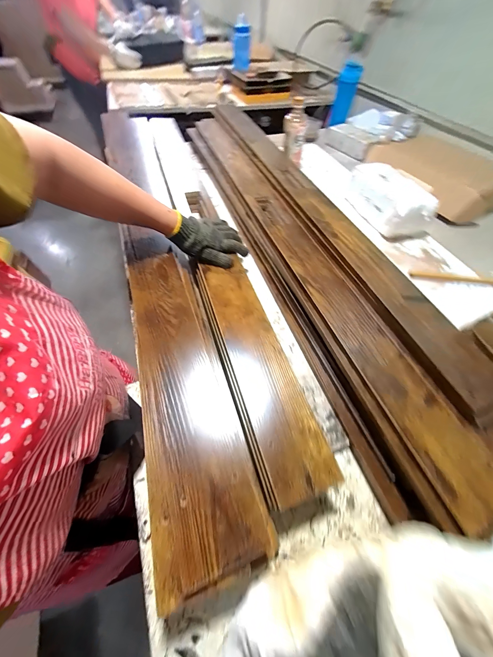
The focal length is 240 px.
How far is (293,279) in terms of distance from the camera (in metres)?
0.475

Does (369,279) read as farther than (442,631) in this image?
Yes

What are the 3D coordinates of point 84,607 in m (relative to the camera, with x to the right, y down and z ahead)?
(-0.547, 0.942, 0.805)

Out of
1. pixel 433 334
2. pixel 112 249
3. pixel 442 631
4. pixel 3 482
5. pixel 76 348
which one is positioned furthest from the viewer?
pixel 112 249

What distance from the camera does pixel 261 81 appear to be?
4.591 feet

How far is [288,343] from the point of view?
46.2 cm

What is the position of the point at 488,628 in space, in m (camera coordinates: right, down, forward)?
(0.097, 0.121, 0.096)

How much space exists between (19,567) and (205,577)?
141 mm

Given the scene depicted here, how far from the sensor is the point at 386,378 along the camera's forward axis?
34.9 centimetres

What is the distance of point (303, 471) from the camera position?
0.940 ft

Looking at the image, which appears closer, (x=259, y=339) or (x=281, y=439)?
(x=281, y=439)

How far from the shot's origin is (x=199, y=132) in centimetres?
89.2

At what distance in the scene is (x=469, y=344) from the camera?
36.4 cm

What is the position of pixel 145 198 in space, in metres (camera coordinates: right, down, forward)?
(-0.165, -0.213, 0.391)

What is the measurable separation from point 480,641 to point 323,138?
55.03 inches

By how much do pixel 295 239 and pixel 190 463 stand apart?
465 millimetres

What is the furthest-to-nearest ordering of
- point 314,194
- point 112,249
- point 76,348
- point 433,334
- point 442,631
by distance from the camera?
point 112,249 > point 314,194 > point 433,334 > point 76,348 > point 442,631

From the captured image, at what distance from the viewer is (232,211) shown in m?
0.707

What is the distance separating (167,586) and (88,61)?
2964mm

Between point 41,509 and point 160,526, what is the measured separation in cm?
12.3

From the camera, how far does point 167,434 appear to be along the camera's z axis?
0.278 metres

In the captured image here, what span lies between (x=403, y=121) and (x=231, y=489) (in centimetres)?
154.0

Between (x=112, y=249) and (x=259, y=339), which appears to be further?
(x=112, y=249)
